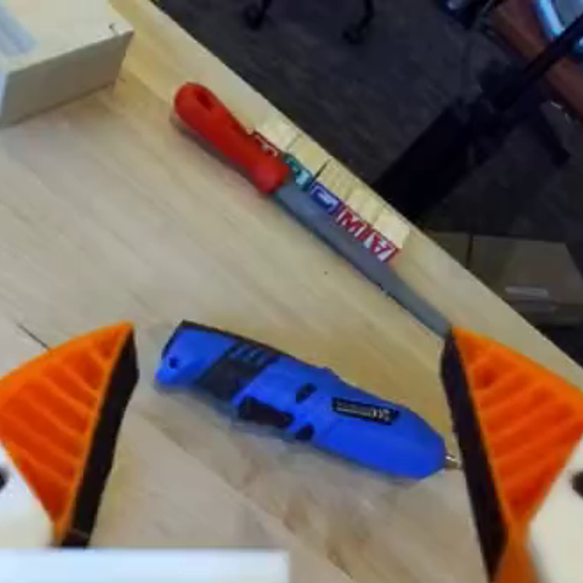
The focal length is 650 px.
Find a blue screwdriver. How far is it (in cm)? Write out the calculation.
Location: (303, 406)
Edges: (161, 348), (445, 456)
Apparent span = √((445 − 161)² + (456 − 348)²) = 304 px
Real span ≈ 19.8 cm
Distance from the camera = focal length × real span ÷ apparent span = 650 × 19.8 ÷ 304 = 42.3 cm
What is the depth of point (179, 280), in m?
0.44
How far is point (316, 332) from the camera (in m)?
0.48
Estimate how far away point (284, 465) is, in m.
0.41
